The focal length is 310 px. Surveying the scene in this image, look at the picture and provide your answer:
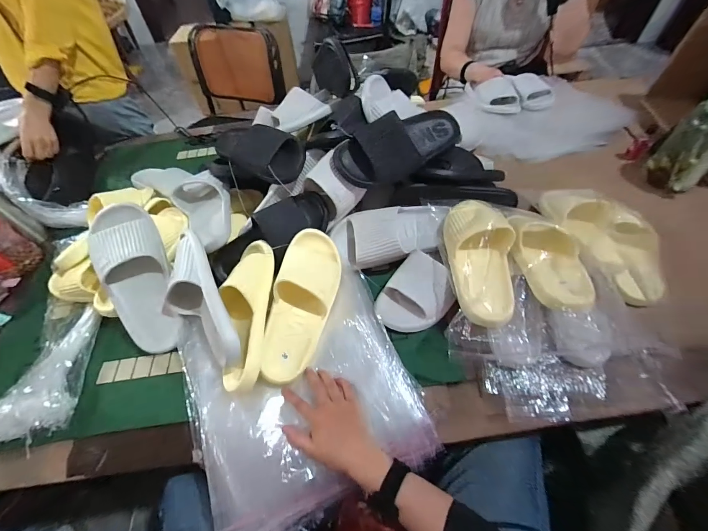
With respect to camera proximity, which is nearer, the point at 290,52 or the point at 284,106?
the point at 284,106

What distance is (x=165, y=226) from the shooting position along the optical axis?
0.63m

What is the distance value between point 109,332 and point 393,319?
0.53 metres

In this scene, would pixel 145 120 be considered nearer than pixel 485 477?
No

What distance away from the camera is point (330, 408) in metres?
0.47

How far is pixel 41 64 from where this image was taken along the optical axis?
29.28 inches

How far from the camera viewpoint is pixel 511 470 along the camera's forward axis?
0.50 metres

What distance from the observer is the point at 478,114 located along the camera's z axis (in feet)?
2.94

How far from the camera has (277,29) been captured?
1741mm

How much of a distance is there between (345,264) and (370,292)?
72 mm

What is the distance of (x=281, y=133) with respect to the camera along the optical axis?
59.0cm

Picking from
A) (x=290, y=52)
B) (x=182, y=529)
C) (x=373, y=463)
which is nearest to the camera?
(x=373, y=463)

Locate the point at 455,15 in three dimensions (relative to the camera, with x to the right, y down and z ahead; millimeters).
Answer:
(343, -847, 1054)

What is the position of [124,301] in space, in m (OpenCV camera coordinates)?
(-0.397, 0.062, 0.538)

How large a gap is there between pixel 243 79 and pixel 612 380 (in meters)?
2.08

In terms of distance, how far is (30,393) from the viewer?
47.5 centimetres

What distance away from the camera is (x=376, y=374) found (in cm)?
49.3

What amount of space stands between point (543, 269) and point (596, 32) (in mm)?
2388

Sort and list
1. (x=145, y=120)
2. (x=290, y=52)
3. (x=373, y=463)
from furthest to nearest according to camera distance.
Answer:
(x=290, y=52)
(x=145, y=120)
(x=373, y=463)

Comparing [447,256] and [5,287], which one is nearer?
[447,256]

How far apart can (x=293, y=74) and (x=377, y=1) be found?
0.61 meters

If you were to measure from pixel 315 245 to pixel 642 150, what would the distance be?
777 millimetres

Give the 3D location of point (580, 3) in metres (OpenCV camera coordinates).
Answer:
(0.681, -0.788, 0.935)
